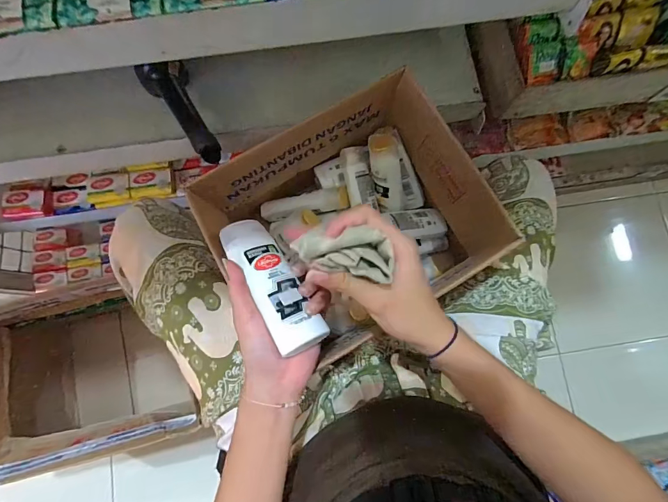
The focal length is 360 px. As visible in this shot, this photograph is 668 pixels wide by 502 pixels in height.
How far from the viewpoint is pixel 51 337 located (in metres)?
0.904

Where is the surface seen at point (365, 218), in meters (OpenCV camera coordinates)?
(0.023, -0.024, 0.267)

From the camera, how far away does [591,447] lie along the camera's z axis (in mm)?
277

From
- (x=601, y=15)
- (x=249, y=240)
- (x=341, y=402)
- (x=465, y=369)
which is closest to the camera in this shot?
(x=465, y=369)

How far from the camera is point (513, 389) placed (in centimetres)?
28.3

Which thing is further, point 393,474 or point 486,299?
point 486,299

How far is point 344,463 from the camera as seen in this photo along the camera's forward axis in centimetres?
33.6

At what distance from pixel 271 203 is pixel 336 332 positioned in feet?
0.685

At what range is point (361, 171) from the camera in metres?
0.481

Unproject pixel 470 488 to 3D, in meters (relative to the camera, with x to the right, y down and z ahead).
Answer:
(0.112, 0.194, 0.297)

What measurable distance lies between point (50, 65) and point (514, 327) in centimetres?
54.3

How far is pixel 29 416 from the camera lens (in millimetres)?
830

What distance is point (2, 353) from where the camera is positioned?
768 mm

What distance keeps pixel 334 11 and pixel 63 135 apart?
463 millimetres

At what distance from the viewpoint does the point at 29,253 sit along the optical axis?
882mm

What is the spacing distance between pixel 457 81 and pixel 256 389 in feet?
1.597

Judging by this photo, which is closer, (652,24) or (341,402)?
(341,402)

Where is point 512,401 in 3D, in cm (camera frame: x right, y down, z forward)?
(14.0, 11.8, 28.4)

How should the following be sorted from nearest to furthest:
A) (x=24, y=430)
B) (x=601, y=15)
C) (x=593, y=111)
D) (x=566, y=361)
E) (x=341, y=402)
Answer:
(x=341, y=402)
(x=601, y=15)
(x=593, y=111)
(x=24, y=430)
(x=566, y=361)

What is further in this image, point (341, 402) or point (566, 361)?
point (566, 361)

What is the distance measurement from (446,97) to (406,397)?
40.2cm

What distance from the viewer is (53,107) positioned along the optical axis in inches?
21.95

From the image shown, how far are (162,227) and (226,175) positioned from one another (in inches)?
5.15
